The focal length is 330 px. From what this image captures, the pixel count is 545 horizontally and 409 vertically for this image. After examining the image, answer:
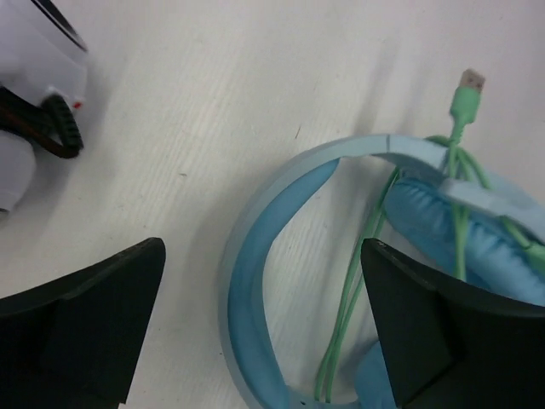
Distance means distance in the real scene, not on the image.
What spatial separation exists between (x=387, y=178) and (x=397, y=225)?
4.4 cm

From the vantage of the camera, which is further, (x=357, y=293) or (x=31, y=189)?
(x=357, y=293)

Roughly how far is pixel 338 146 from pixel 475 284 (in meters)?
0.107

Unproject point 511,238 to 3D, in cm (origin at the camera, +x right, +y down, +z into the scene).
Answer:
(11.4, 1.4, 15.9)

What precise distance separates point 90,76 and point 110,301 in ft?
0.488

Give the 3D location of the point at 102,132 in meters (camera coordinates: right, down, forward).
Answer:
(-0.101, -0.045, 0.193)

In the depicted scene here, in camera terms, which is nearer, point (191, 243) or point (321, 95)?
point (191, 243)

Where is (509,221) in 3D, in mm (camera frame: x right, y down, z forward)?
(110, 6, 154)

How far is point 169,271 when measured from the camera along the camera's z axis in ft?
0.661

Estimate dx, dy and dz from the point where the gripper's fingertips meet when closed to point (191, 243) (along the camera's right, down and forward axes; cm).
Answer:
(-4.6, 0.5, 5.5)

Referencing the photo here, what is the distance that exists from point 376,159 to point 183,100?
0.451 feet

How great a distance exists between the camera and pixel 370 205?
23.7 cm

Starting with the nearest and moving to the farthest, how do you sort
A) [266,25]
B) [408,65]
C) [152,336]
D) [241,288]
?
[241,288], [152,336], [266,25], [408,65]

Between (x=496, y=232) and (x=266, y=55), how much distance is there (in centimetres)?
17.1

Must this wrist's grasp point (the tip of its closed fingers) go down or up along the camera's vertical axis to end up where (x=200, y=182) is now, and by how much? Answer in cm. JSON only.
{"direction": "up", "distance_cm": 3.3}

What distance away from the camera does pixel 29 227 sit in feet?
0.599

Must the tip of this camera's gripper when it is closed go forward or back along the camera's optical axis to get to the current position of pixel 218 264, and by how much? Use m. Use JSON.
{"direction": "forward", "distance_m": 0.060}

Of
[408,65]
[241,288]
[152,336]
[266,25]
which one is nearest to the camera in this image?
[241,288]

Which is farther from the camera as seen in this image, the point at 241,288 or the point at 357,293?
the point at 357,293

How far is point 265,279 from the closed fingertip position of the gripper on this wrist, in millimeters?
73

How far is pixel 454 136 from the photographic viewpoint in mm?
175

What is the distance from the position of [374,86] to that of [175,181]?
0.154 m

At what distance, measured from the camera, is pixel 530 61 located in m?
0.277

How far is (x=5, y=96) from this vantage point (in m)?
0.122

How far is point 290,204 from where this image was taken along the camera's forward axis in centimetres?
17.2

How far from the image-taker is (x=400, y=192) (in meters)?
0.195

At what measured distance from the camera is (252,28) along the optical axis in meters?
0.216
